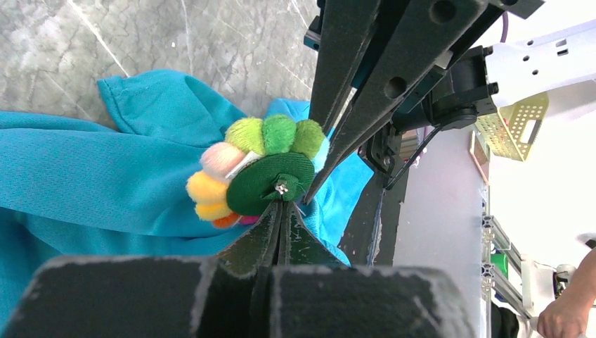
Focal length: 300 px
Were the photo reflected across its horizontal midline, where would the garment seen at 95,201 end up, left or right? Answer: left
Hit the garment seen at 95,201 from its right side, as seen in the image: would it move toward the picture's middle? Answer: no
